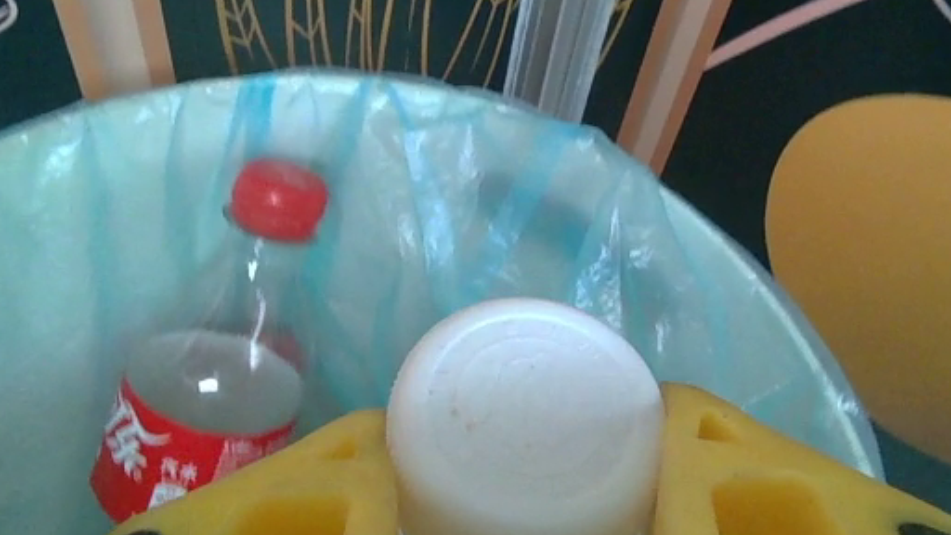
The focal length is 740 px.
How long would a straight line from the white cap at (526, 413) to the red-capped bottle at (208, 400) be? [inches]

7.8 in.

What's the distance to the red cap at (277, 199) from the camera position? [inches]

9.3 in.

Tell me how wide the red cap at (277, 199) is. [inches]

1.2 in.

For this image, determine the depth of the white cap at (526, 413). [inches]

3.1 in.

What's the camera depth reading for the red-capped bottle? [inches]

9.6 in.

